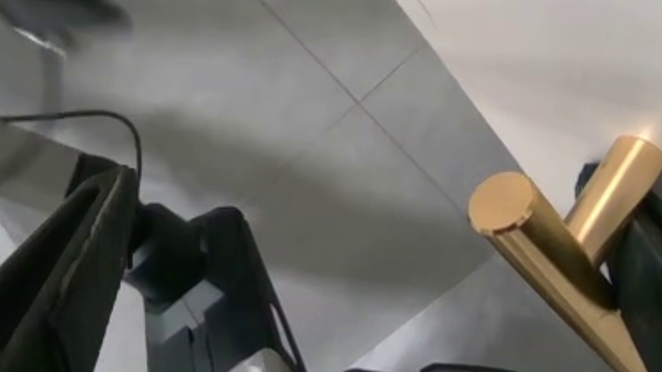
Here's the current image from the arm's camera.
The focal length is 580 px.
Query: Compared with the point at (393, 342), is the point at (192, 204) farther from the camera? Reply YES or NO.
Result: NO
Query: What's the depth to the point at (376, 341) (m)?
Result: 1.036 m
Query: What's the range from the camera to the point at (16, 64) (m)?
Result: 0.580 m
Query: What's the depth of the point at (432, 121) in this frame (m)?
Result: 0.744 m
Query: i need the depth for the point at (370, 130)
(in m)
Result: 0.739 m
